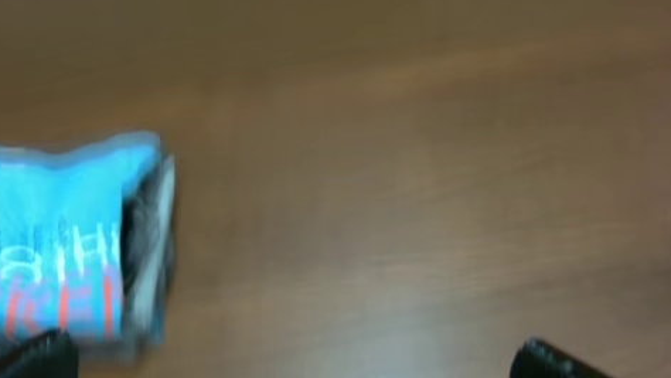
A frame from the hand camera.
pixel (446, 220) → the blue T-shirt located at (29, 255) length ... 0.491 meters.
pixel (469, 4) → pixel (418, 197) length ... 0.337 meters.
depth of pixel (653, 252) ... 0.599 meters.
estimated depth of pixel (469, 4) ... 0.747 meters.
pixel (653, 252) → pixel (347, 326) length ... 0.393 meters.
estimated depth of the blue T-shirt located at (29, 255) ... 0.441 meters.
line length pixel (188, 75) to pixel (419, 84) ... 0.372 meters.
